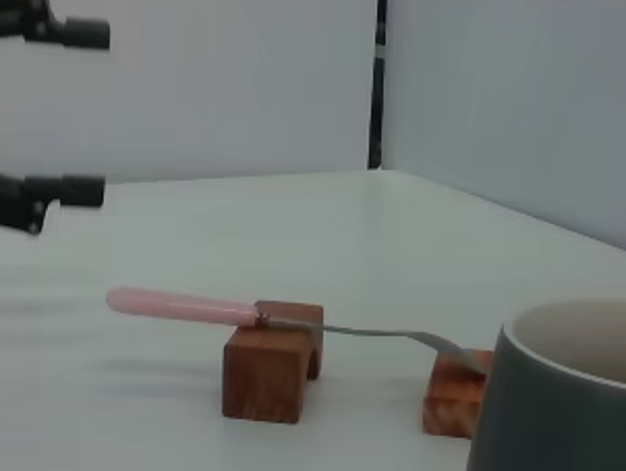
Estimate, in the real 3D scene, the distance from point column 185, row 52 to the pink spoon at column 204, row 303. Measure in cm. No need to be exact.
around 41 cm
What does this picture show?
A utensil with a pink handle rests across two brown wooden blocks on a white surface, with a dark grey cup in the right foreground and dark gripper fingers at the left edge.
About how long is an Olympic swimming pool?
50 metres
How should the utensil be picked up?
Grip it gently by the handle and lift it straight up so it doesn't knock the blocks or the cup.
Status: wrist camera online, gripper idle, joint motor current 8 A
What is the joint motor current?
8 A
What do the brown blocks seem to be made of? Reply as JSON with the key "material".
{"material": "wood"}
